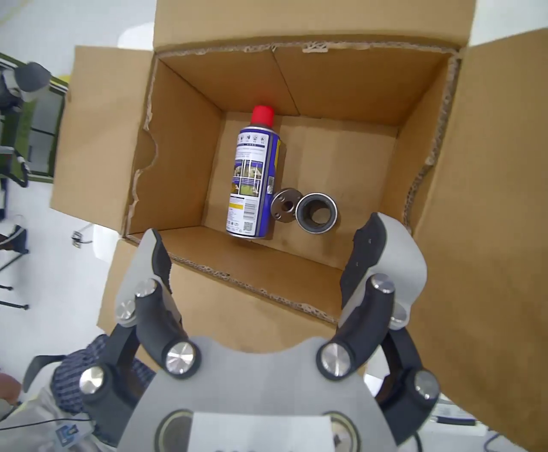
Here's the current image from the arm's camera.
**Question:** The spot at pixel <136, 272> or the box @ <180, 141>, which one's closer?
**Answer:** the spot at pixel <136, 272>

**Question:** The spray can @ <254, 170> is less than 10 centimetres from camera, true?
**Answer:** no

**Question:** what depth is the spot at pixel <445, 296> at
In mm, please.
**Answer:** about 122 millimetres

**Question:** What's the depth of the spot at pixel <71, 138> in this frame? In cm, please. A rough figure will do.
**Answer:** about 25 centimetres

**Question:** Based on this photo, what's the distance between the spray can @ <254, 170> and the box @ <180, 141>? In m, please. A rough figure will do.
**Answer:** about 0.12 metres

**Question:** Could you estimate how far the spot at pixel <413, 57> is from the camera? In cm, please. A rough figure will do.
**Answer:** about 15 centimetres

